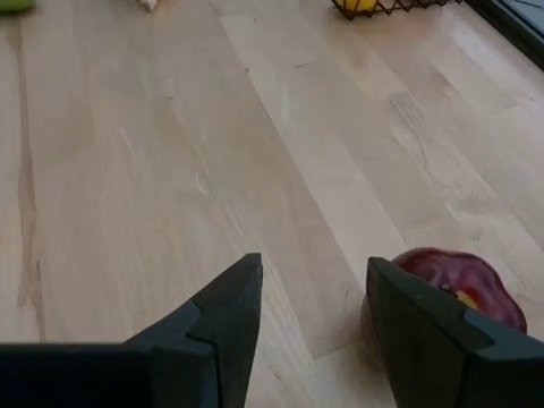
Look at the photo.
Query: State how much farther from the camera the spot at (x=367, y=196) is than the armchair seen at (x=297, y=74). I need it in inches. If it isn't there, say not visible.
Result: not visible
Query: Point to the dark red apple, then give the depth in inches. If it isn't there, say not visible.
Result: (x=458, y=287), 6.3 inches
